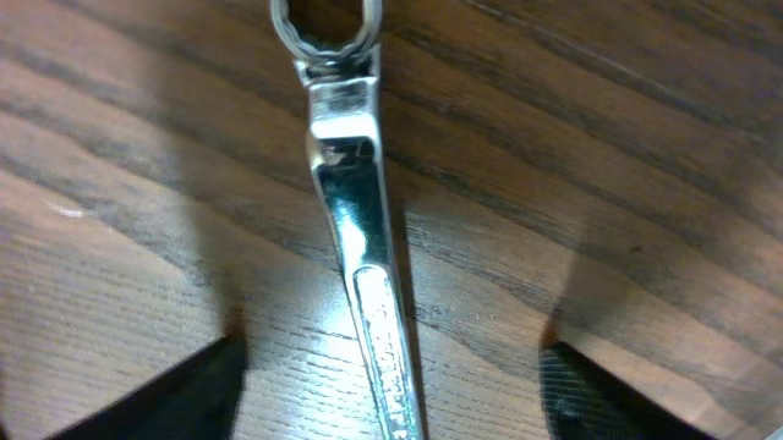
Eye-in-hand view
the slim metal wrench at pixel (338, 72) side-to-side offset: 0.3 inches to the left
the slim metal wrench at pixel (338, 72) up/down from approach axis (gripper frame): 2.6 inches up
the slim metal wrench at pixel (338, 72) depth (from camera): 2.3 inches
